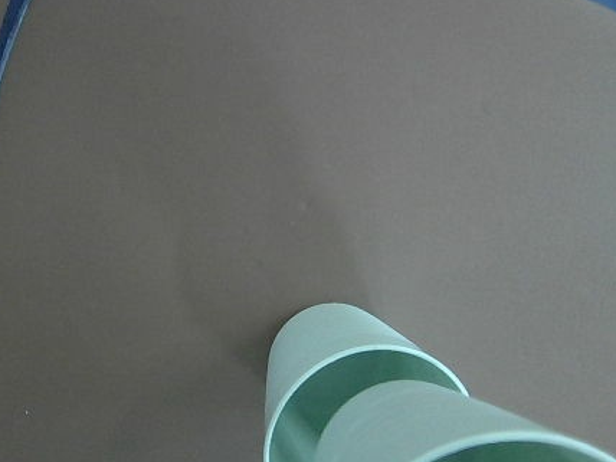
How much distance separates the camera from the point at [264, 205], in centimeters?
29.1 cm
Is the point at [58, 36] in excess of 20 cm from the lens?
yes
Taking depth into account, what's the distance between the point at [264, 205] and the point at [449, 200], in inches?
3.3 in
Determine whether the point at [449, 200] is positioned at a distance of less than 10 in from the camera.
no
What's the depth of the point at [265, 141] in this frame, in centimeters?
28.6 cm
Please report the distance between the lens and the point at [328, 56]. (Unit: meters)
0.283 m
